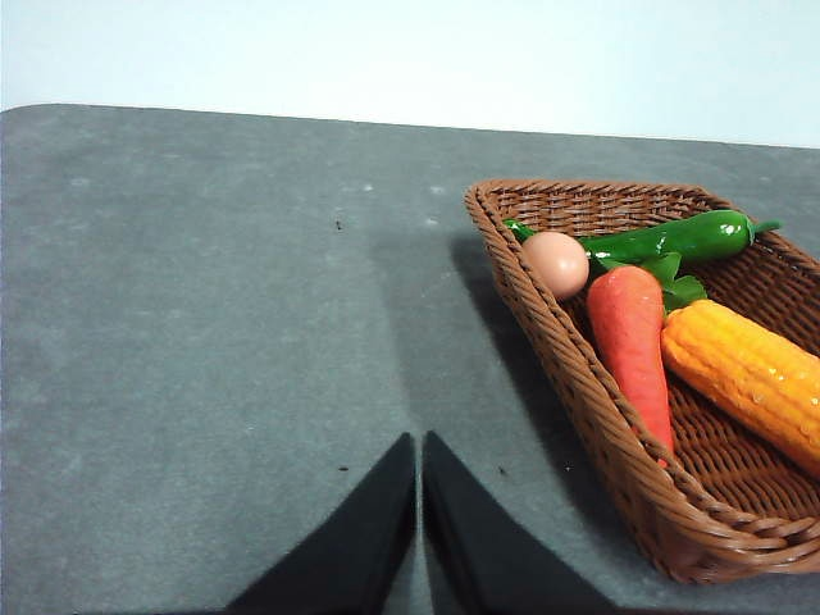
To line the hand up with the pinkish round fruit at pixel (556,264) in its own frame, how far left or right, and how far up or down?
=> right by 3.3 inches, down by 1.1 inches
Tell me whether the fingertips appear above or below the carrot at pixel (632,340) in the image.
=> below
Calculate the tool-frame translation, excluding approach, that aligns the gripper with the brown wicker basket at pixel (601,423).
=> right by 2.7 inches, down by 1.9 inches
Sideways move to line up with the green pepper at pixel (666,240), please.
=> right by 6.4 inches
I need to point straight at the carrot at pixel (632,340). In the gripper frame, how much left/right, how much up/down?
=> right by 4.3 inches, down by 2.0 inches
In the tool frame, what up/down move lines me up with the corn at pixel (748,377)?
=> down by 2.3 inches
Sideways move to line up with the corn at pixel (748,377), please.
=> right by 6.1 inches
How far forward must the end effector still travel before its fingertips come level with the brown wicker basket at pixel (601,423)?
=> 3.5 inches
